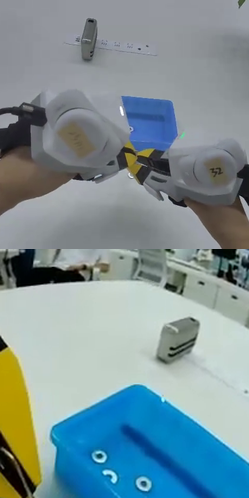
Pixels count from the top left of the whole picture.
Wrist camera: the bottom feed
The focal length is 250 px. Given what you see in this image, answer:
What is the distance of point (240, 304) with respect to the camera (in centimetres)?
217.4

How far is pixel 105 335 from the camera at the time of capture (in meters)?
0.503

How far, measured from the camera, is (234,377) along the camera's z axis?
0.489m

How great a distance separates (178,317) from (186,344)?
11.69 inches

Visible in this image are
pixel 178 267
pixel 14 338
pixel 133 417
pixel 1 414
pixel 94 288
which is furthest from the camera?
pixel 178 267

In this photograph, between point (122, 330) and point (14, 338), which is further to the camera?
point (122, 330)

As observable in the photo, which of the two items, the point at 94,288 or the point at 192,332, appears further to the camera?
the point at 94,288

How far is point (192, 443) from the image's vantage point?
24.3 centimetres

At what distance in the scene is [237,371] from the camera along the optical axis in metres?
0.522

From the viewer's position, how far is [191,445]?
0.244 metres

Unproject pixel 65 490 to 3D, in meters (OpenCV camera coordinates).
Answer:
(-0.046, 0.103, 0.199)

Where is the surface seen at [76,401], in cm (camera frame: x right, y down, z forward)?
(-5.9, 3.5, 30.7)

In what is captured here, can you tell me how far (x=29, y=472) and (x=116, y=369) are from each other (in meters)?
0.322

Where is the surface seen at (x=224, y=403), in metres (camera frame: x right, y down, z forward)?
(0.171, 0.045, 0.395)

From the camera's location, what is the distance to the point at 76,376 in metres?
0.354

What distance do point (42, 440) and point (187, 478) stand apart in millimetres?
159

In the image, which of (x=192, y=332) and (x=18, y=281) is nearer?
(x=192, y=332)

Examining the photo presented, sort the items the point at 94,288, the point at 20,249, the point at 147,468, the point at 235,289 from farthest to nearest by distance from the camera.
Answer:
1. the point at 235,289
2. the point at 20,249
3. the point at 94,288
4. the point at 147,468

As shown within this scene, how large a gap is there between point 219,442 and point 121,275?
9.259ft

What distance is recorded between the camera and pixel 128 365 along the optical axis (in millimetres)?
416

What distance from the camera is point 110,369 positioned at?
39.3 cm

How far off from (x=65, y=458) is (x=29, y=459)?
11.7 centimetres

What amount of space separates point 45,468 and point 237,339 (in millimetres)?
703
